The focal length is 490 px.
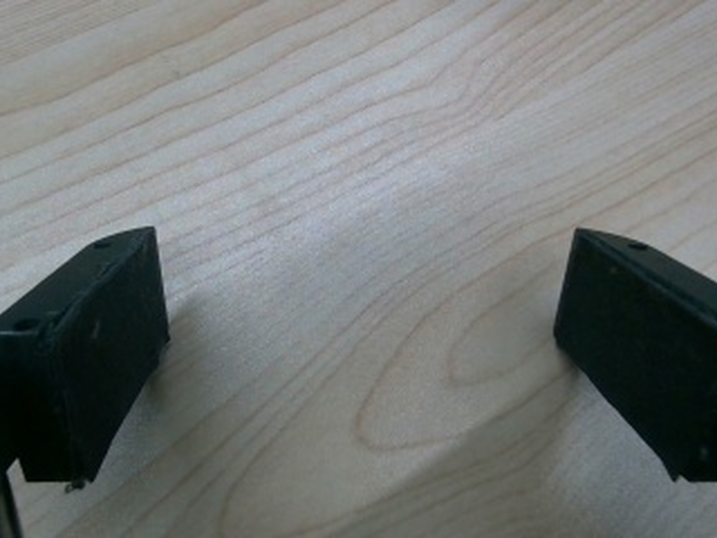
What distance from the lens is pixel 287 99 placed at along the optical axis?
0.425 ft

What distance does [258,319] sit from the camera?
105 mm

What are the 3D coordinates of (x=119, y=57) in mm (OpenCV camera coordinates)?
(-67, -59, 132)

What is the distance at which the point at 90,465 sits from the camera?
67 mm

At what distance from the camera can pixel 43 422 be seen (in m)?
0.061

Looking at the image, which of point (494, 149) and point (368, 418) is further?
point (494, 149)

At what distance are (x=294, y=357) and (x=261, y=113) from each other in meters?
0.066

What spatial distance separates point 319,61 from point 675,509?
0.434 ft

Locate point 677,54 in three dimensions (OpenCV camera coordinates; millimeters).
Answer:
(91, -61, 144)

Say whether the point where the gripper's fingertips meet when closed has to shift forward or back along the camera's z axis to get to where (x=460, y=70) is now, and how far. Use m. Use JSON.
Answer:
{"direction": "forward", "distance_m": 0.025}

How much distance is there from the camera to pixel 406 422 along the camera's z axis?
0.325ft

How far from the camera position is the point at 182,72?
0.429ft

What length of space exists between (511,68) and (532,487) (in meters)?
0.108

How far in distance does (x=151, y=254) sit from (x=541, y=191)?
9.2cm

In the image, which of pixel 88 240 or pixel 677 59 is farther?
pixel 677 59

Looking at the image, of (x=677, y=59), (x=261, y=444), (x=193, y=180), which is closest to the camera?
(x=261, y=444)

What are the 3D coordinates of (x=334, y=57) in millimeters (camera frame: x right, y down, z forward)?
(-7, -60, 136)

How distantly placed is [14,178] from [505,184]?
0.399ft

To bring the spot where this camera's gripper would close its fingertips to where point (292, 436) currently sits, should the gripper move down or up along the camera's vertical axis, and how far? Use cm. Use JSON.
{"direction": "down", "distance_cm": 3.1}

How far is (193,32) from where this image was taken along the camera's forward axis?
13.7cm

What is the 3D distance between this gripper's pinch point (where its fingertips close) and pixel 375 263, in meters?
0.004

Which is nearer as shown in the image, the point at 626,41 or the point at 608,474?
the point at 608,474

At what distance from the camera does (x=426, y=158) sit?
12.5cm

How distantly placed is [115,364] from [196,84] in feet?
0.283

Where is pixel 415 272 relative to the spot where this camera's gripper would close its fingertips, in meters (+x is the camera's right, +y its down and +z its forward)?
(0.010, -0.001, 0.000)

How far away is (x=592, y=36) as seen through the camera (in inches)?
5.71

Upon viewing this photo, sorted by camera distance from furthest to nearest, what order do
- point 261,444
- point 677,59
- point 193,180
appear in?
point 677,59 → point 193,180 → point 261,444
